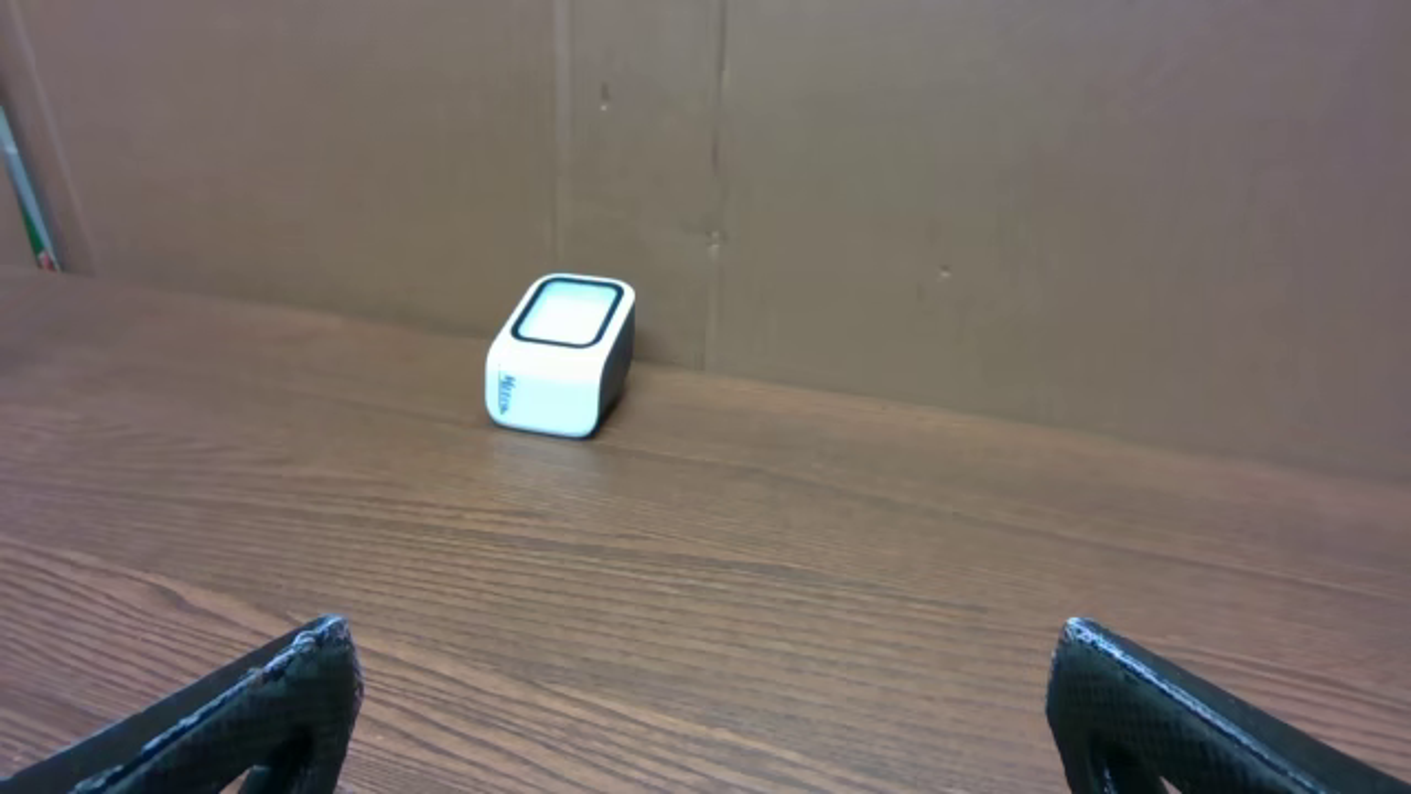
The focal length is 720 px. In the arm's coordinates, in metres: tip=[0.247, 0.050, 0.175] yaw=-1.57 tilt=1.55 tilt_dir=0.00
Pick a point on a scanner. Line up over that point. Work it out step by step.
Scanner: pixel (563, 356)
Where the gripper would land: below the picture
Gap right in the picture ~ -0.095 m
Gap up in the picture ~ 0.412 m
Picture right, in the arm's axes = (cos(yaw), sin(yaw)) = (cos(-1.57), sin(-1.57)) = (0.001, -1.000)
Picture up, in the arm's axes = (-sin(yaw), cos(yaw)) = (1.000, 0.001)
Move = gap right * picture right + gap up * picture up = -0.095 * (0.001, -1.000) + 0.412 * (1.000, 0.001) = (0.412, 0.095) m
New position = tip + move = (0.247, 0.050) + (0.412, 0.095) = (0.659, 0.145) m
Length of the move = sqrt(0.412**2 + 0.095**2) = 0.423 m
Lined up to begin with (within 0.02 m)? 0.423 >= 0.02, so no
